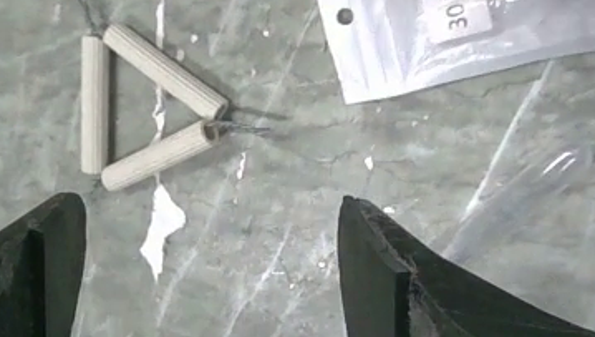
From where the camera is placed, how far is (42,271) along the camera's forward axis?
119 mm

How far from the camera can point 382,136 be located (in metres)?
0.250

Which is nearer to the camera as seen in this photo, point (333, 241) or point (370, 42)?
point (370, 42)

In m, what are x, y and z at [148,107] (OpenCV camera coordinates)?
(-0.059, -0.024, 0.278)

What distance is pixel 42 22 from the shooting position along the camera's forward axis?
0.287 metres

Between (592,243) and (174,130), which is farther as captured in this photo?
(174,130)

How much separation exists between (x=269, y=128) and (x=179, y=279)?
75 millimetres

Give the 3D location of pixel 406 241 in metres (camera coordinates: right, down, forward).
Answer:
(0.017, 0.011, 0.117)

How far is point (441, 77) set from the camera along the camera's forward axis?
0.783 feet

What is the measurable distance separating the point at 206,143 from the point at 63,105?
7.4cm

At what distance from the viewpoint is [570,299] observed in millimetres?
241

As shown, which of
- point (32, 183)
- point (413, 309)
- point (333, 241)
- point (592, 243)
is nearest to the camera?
point (413, 309)

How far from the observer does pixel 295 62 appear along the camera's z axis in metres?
0.255

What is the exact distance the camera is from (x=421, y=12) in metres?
0.233

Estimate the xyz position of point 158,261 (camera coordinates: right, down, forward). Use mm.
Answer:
(-57, 37, 291)

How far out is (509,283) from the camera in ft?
0.809

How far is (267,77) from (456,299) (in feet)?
0.581

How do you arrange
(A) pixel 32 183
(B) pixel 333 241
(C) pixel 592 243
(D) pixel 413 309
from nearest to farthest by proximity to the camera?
(D) pixel 413 309 < (C) pixel 592 243 < (B) pixel 333 241 < (A) pixel 32 183

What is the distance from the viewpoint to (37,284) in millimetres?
116

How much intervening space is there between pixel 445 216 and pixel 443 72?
0.160ft

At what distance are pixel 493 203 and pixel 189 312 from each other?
127mm

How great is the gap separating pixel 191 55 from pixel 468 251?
0.398ft

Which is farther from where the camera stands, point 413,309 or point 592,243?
point 592,243
